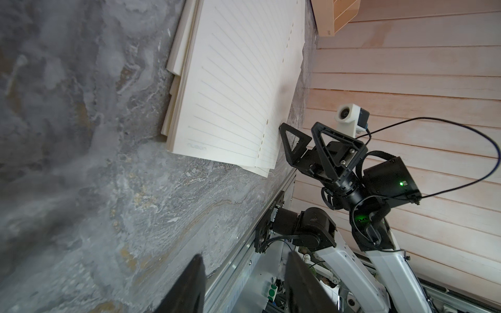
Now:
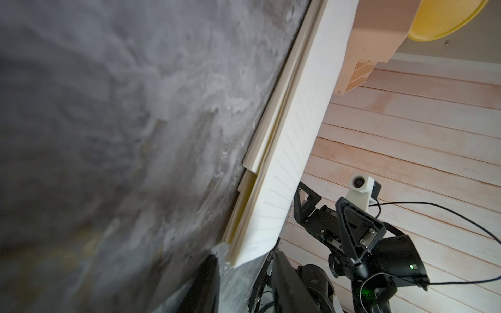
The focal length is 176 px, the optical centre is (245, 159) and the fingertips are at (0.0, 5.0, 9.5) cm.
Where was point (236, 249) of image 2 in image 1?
[171, 137]
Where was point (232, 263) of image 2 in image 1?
[171, 149]
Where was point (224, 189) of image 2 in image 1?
[148, 85]
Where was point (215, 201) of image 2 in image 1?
[140, 93]
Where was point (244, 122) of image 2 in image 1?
[150, 24]
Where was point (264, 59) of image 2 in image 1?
out of view
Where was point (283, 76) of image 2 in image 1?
out of view
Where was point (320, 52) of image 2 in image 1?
out of view
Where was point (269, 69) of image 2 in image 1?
out of view
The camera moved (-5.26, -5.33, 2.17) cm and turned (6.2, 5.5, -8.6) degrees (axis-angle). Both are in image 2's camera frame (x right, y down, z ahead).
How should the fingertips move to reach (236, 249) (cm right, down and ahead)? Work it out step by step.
Same point in image 1: (171, 137)
Lens distortion: small
Corrected for the turn = (171, 137) rotated by (-6.2, -5.5, 8.6) degrees = (154, 143)
Disparity in y = 143 − 249 = -106 px
Pixels from centre = 143 − 159 = -16 px
Depth = (focal length × move down − pixels from centre × move ahead) / disparity = (176 × (-5.33) − (-16) × 2.17) / (-106) = (-938.08 − (-34.72)) / (-106) = -903.36 / (-106) = 8.5 cm
Right of the camera ≈ -0.5 cm
Down from the camera ≈ 4.1 cm
From the fingertips = (right, down, depth) − fingertips = (-0.5, 4.1, 8.5) − (0.0, 5.0, 9.5) = (-0.5, -0.9, -1.0) cm
Would closing now pinch that exact spot? maybe
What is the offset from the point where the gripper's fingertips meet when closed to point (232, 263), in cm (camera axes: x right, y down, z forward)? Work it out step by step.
Same point in image 1: (171, 149)
Lens distortion: small
Corrected for the turn = (171, 149) rotated by (-6.2, -5.5, 8.6) degrees = (152, 155)
Disparity in y = 155 − 263 = -108 px
Pixels from centre = 155 − 159 = -4 px
Depth = (focal length × move down − pixels from centre × move ahead) / disparity = (176 × (-5.33) − (-4) × 2.17) / (-108) = (-938.08 − (-8.68)) / (-108) = -929.4 / (-108) = 8.6 cm
Right of the camera ≈ -0.7 cm
Down from the camera ≈ 4.7 cm
From the fingertips = (right, down, depth) − fingertips = (-0.7, 4.7, 8.6) − (0.0, 5.0, 9.5) = (-0.7, -0.3, -0.9) cm
Would closing now pinch that exact spot? yes
